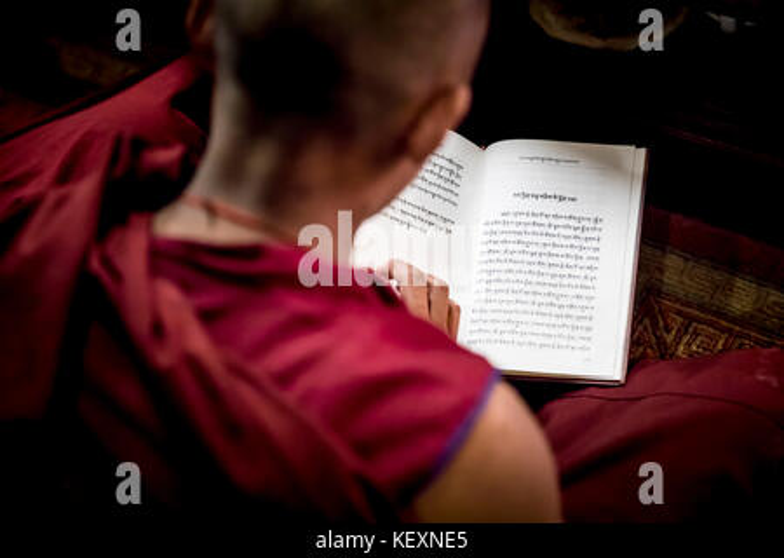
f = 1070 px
How far back from the lens is the open book in metres?
~0.929 metres
